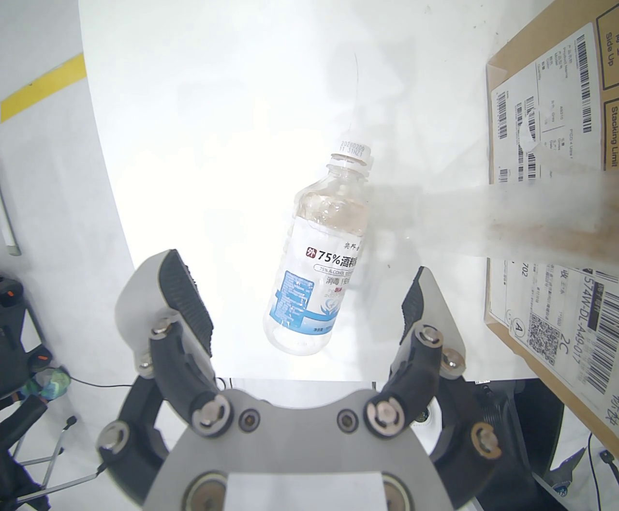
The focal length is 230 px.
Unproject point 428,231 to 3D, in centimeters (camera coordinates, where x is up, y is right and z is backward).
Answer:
(2.5, 11.9, -21.4)

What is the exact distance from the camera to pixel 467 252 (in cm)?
21.3

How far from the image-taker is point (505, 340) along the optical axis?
191 mm

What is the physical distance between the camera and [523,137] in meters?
0.143

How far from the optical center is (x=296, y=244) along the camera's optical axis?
17.6 centimetres

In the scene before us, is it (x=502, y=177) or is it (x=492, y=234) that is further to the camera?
(x=492, y=234)

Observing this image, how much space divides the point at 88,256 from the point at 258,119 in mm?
1303

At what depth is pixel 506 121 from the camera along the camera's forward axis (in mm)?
159

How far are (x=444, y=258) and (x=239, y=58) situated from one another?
0.870ft

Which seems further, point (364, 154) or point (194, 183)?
point (194, 183)

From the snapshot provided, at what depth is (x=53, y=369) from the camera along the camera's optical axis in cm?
128.5

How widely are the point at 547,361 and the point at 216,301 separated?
29.8 centimetres

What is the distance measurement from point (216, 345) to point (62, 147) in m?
1.300

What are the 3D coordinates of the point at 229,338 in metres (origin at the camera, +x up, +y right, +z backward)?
(-0.100, -0.089, -0.285)

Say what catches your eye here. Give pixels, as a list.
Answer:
- clear bottle [319, 262]

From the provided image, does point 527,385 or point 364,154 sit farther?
point 527,385

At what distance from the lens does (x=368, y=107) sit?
19.5 cm

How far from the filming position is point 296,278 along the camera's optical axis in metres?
0.180
